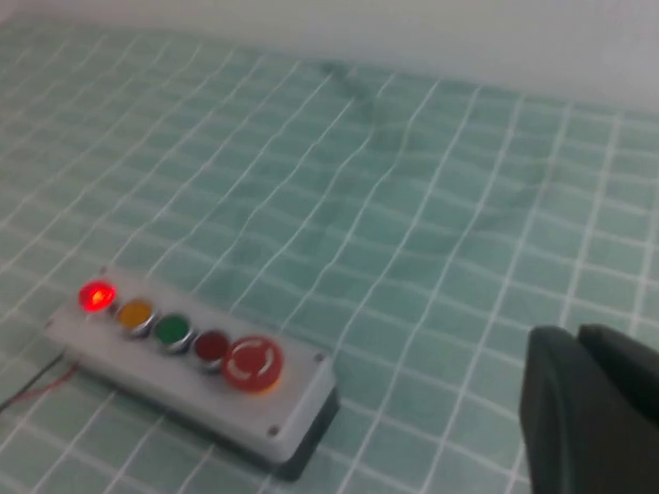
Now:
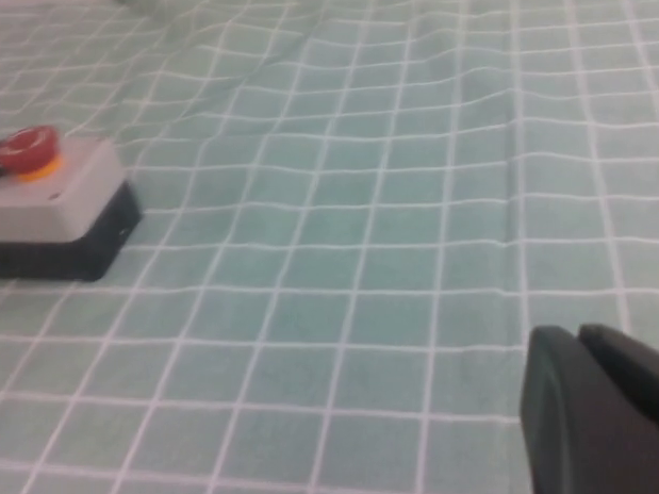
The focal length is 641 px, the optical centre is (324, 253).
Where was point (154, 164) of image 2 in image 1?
[356, 345]
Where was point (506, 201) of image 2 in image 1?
out of view
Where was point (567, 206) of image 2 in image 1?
out of view
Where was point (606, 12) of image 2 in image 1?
out of view
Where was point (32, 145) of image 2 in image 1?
[260, 371]
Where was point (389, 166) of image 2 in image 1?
hidden
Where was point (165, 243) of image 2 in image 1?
[360, 459]
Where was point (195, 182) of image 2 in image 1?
[395, 385]
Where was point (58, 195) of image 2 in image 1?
[277, 430]
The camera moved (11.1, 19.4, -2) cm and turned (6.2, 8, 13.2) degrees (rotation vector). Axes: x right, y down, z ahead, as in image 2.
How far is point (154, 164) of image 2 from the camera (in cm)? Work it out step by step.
Match in image 1: (356, 345)
Lens distortion: small
With the camera's turn undone = (356, 345) rotated by (-6.2, -8, -13.2) degrees = (296, 417)
Shift in y = 417 - 164 = 253 px
Pixels from centre = 417 - 253 = 164 px
Depth = (focal length · move down - pixels from centre · move ahead) / shift = (641 · 19.4 - 164 · (-2)) / 253 = (12435.4 - (-328)) / 253 = 12763.4 / 253 = 50.4 cm
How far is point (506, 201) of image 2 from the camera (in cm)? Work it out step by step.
Match in image 1: out of view, so can't triangulate
Depth by eye ≈ 41.1 cm
